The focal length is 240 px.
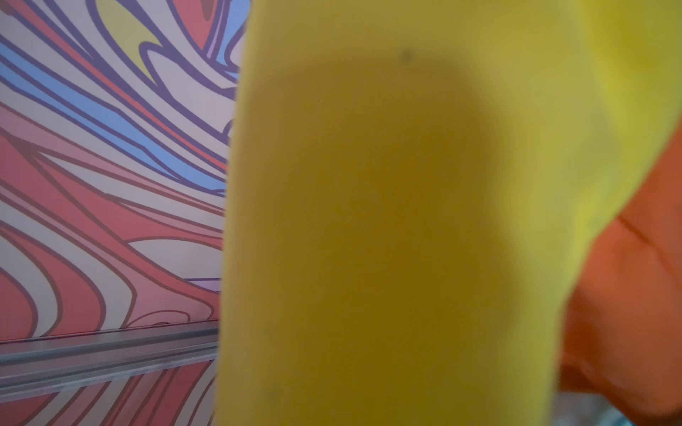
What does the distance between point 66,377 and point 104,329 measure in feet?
0.148

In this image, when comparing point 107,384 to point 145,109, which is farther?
point 107,384

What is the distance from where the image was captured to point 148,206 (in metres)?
0.223

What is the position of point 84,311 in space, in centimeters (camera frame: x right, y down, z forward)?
(-27.5, 10.2, 25.4)

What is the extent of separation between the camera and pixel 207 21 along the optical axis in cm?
16.8

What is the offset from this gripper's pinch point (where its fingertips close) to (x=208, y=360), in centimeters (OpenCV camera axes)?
(-18.8, 14.9, 24.0)

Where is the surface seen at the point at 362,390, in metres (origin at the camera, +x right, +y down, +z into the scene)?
(0.006, 0.046, 0.065)

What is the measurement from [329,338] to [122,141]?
0.227 metres

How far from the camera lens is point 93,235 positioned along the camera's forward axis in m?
0.218

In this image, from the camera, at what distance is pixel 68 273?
0.227m

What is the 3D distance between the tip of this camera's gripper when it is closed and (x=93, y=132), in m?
0.228

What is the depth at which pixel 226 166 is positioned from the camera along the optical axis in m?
0.232

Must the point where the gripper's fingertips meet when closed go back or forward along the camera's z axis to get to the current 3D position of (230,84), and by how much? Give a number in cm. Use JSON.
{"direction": "forward", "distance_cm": 10.0}

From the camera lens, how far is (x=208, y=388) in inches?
12.32

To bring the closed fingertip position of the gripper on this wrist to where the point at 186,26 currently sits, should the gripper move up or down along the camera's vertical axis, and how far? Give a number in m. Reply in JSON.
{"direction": "up", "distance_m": 0.170}

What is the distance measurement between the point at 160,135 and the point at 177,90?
0.039 m

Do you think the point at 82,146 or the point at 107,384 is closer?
the point at 82,146

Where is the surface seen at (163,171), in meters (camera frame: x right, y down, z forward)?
(-0.159, -0.032, 0.213)

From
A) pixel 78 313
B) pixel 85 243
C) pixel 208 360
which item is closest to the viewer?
pixel 85 243

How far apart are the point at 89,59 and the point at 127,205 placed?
11.0 cm

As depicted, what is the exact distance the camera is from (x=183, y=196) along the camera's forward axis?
23.2 cm

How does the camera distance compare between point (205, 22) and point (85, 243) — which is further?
point (85, 243)

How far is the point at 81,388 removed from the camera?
255 mm

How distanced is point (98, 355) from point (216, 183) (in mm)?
229

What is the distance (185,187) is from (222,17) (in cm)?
13.9

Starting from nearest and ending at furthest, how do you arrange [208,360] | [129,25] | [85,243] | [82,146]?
[129,25]
[82,146]
[85,243]
[208,360]

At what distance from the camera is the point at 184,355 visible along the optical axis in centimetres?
31.6
